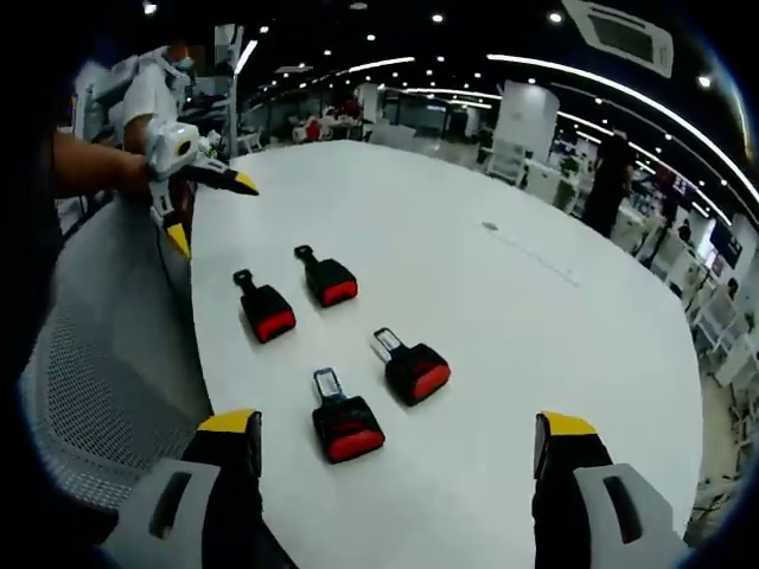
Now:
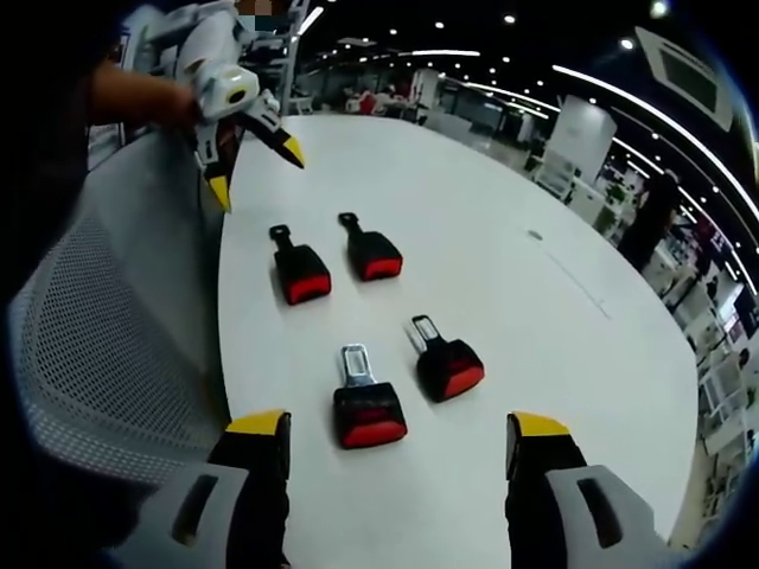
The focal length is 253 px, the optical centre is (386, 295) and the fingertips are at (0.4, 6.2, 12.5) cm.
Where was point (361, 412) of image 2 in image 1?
[339, 427]
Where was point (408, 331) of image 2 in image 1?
[372, 345]
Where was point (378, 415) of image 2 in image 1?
[355, 427]
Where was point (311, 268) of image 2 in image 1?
[275, 306]
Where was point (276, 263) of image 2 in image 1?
[244, 307]
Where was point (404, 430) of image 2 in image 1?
[382, 438]
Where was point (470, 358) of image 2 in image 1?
[433, 359]
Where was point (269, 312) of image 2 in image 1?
[245, 352]
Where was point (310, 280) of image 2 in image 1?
[275, 317]
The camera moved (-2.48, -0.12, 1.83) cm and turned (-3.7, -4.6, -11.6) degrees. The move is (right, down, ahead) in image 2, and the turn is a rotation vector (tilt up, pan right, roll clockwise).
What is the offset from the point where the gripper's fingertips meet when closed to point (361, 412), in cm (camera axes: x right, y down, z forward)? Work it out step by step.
In image 1: (339, 427)
Lens distortion: too large to triangulate
Estimated depth: about 17.2 cm
Right of the camera: about -1.9 cm
Down from the camera: about 8.7 cm
From the fingertips = (right, down, depth) - fingertips = (-1.9, 8.7, 17.2) - (0.4, 6.2, 12.5) = (-2.3, 2.5, 4.7) cm
Between the fingers? no
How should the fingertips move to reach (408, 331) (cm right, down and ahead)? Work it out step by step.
In image 1: (372, 345)
Lens distortion: small
With the camera's turn undone = (372, 345) rotated by (3.7, 4.6, 11.6) degrees = (384, 326)
Parallax in x = 384 - 408 = -24 px
Pixels from centre = 384 - 386 = -2 px
Depth = (focal length * move right - pixels from centre * move ahead) / parallax = (253 * (-2.48) - (-2) * 1.83) / (-24) = (-627.44 - (-3.66)) / (-24) = -623.78 / (-24) = 26.0 cm
Right of the camera = (x - centre x) * depth / focal length = (408 - 386) * 26.0 / 253 = 2.3 cm
Down from the camera = (y - centre y) * depth / focal length = (331 - 295) * 26.0 / 253 = 3.7 cm
From the fingertips = (right, down, depth) - fingertips = (2.3, 3.7, 26.0) - (0.4, 6.2, 12.5) = (1.9, -2.5, 13.5) cm
Between the fingers? no
